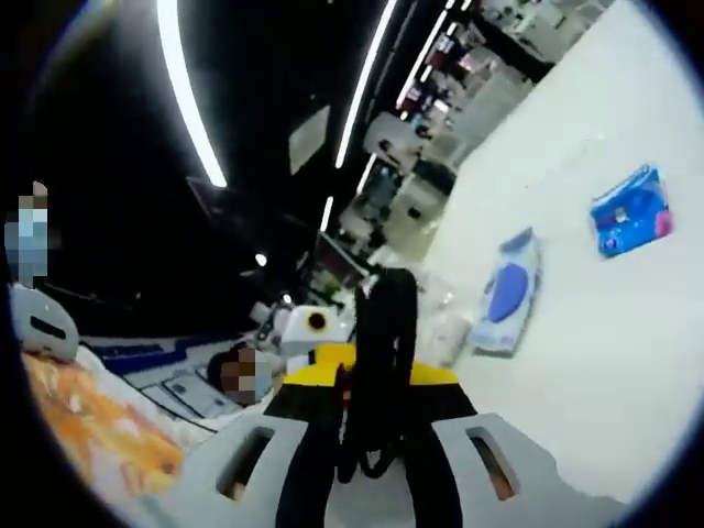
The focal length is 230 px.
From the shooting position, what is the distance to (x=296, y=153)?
10.568 ft

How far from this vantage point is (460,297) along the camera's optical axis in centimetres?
49.7

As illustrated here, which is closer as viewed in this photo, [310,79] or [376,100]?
[310,79]

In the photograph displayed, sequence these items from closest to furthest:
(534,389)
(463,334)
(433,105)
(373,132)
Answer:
(534,389) < (463,334) < (433,105) < (373,132)

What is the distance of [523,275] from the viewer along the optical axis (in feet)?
1.036

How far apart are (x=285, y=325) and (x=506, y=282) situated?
1.174ft

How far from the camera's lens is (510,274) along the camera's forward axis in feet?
1.136

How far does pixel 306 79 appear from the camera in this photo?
2499mm

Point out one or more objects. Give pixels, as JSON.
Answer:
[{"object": "floral shirt", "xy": [84, 424]}, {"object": "small blue pack", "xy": [631, 212]}]

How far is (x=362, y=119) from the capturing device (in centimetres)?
450.0

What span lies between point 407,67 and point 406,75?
19.8 cm

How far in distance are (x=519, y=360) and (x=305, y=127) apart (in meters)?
3.546

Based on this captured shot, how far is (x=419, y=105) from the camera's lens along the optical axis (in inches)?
121.16

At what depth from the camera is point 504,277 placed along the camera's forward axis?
361 millimetres

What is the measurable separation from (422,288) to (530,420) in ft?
1.264

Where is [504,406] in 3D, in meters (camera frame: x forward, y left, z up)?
(0.214, -0.178, -0.192)

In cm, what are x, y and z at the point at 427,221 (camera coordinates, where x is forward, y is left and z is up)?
(443.0, -120.6, 69.8)

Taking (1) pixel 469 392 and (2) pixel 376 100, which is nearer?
(1) pixel 469 392
